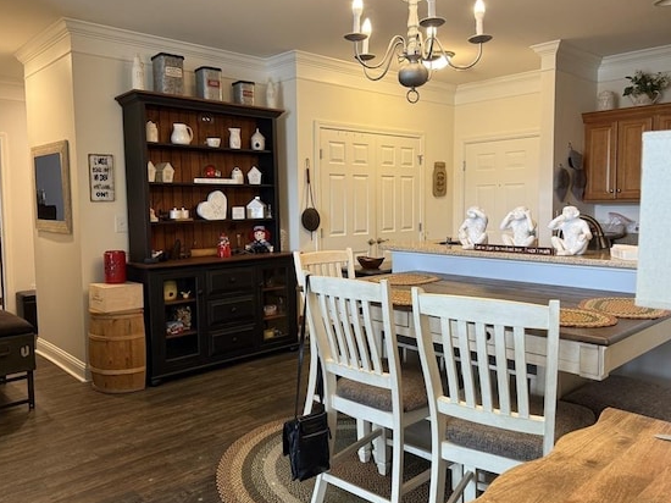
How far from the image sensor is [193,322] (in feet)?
13.9

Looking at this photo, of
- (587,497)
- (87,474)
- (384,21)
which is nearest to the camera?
(587,497)

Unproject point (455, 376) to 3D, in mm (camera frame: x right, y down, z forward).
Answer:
(398, 415, 1849)

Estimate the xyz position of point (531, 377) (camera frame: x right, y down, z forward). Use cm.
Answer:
(80, 51, 228)

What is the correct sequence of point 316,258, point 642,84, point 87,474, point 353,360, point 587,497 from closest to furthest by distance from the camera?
point 587,497 < point 353,360 < point 87,474 < point 316,258 < point 642,84

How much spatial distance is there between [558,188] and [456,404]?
3.53 metres

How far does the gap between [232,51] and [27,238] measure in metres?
3.15

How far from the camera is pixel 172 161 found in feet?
14.4

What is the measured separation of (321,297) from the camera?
87.0 inches

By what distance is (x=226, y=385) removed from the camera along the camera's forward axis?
396 cm

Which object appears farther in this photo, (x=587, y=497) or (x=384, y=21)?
(x=384, y=21)

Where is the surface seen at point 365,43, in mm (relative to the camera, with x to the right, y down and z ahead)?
(153, -1074, 2814)

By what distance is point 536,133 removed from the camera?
5.73m

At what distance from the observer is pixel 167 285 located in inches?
161

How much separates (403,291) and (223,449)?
1.29 meters

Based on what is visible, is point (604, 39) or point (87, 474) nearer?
point (87, 474)

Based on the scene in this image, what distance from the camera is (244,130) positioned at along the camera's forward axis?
4821 millimetres

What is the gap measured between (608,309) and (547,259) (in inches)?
24.7

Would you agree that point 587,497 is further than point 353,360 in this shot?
No

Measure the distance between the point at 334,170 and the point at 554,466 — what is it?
428 centimetres

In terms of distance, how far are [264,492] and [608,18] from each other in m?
3.89

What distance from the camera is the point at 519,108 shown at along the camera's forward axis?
19.2 ft

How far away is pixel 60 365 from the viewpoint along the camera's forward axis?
446cm
